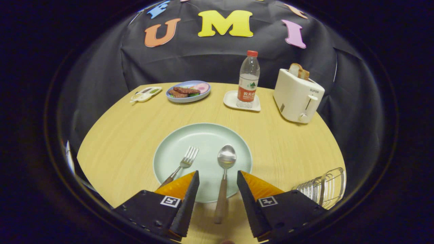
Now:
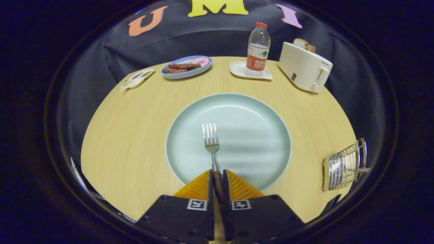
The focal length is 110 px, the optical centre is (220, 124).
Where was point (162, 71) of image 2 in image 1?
[167, 92]
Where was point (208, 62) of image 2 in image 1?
[207, 89]
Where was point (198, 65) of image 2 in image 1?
[198, 92]
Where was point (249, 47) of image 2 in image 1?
[240, 79]
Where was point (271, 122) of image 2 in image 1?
[241, 151]
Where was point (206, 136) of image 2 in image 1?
[186, 156]
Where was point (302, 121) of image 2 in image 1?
[279, 152]
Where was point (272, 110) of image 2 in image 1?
[244, 142]
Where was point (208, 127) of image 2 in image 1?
[191, 149]
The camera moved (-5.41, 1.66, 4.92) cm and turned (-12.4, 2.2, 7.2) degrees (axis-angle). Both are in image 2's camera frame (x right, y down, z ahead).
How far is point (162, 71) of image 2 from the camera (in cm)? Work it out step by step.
In image 1: (167, 92)
Lens distortion: too large to triangulate
Estimated depth ≈ 33.1 cm
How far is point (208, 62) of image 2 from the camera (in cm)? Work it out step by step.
In image 1: (207, 89)
Lens distortion: too large to triangulate
Estimated depth ≈ 37.0 cm
